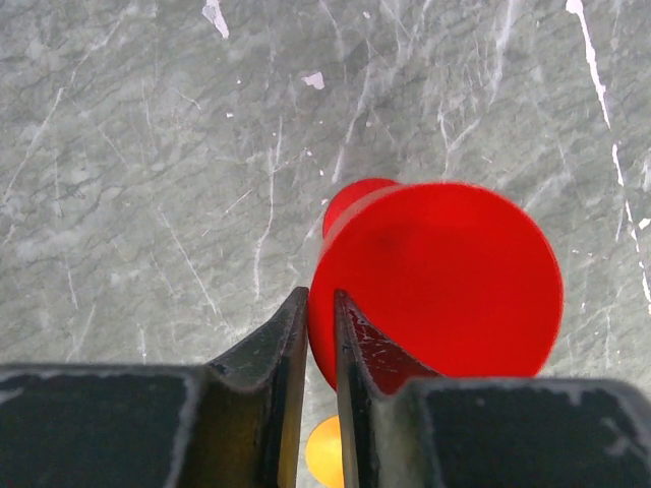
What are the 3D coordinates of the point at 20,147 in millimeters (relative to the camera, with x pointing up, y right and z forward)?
(70, -214, 278)

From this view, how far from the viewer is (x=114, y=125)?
0.275 m

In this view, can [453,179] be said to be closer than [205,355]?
Yes

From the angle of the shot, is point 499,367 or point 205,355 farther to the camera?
point 205,355

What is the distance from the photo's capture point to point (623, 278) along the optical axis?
0.973ft

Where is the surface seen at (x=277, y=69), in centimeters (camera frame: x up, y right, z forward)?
(11.9, -3.2, 26.7)

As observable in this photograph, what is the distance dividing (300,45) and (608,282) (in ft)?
0.930

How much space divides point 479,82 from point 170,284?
0.263 meters

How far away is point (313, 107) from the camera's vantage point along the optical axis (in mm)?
272

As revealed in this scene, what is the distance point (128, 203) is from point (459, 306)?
239 millimetres

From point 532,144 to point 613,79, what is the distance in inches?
2.65

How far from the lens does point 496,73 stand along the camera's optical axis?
0.268m

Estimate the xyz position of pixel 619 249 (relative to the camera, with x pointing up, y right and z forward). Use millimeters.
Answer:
(-2, 219, 292)

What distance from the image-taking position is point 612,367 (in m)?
0.311

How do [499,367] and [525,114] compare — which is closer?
[499,367]

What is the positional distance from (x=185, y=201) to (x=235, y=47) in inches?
4.36

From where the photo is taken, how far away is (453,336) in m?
0.156

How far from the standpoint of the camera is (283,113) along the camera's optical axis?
273 millimetres

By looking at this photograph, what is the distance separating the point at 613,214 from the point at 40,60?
0.416 metres

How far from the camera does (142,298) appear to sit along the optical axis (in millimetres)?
300

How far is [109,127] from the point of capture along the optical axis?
0.275 meters
